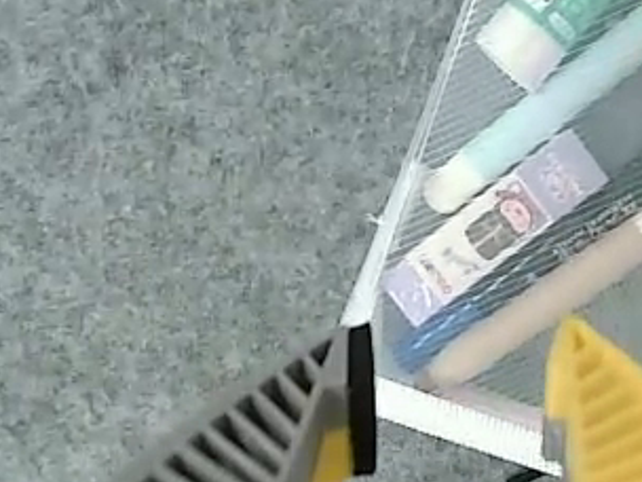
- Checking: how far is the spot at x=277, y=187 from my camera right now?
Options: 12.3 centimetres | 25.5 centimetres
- 25.5 centimetres
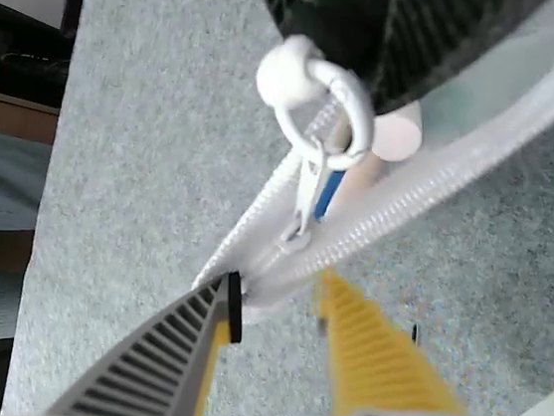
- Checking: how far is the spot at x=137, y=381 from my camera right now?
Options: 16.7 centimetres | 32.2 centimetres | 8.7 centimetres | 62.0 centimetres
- 8.7 centimetres
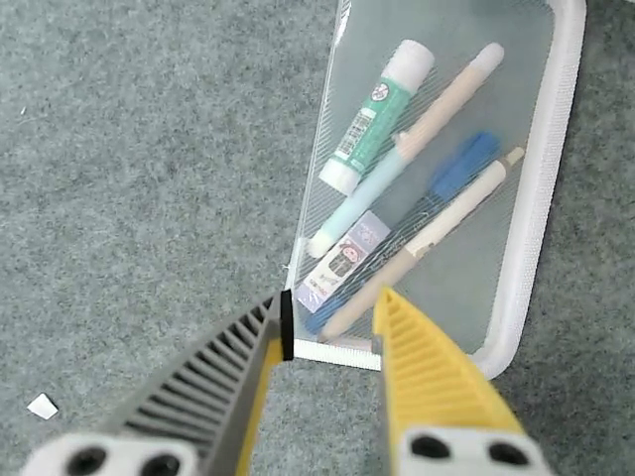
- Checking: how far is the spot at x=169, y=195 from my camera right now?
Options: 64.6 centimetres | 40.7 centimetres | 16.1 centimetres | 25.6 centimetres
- 25.6 centimetres
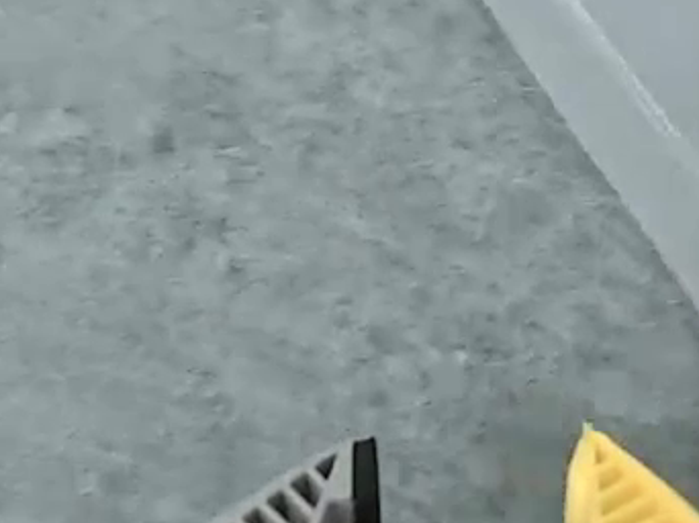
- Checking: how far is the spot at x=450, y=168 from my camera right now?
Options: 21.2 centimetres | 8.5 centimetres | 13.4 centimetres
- 21.2 centimetres
